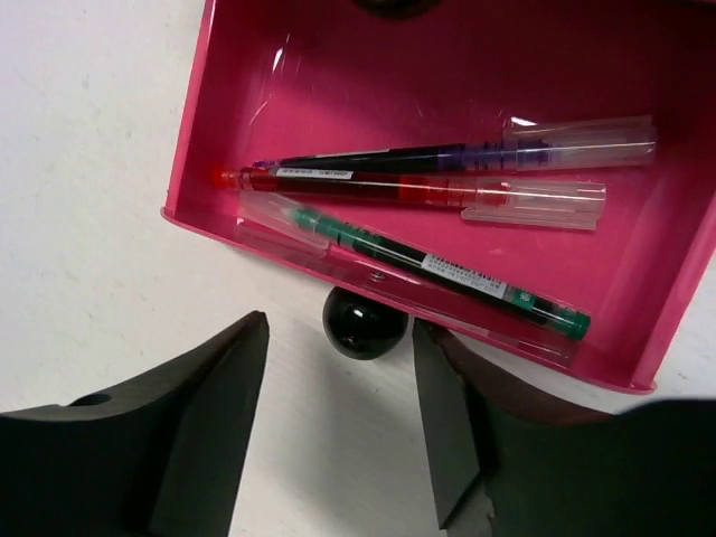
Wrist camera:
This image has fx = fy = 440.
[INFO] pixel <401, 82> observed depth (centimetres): 17
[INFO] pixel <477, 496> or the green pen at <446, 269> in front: pixel <477, 496>
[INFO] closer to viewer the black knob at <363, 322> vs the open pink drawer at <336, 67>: black knob
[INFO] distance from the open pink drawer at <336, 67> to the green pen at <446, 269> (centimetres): 9
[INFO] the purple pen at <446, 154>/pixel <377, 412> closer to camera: purple pen at <446, 154>
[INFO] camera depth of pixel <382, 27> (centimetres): 17
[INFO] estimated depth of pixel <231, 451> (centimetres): 11
